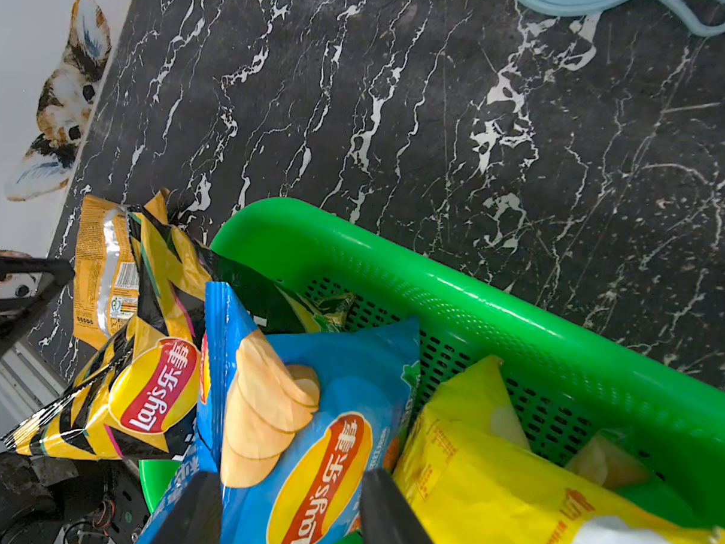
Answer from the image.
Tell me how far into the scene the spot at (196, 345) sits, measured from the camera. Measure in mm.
Depth: 202 mm.
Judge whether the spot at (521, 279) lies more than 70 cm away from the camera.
no
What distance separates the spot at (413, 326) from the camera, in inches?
The depth is 13.1 in.
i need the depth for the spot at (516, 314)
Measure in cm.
Maybe 23.6 cm.
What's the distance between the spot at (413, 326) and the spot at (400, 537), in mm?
260 mm
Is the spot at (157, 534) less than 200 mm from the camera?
yes
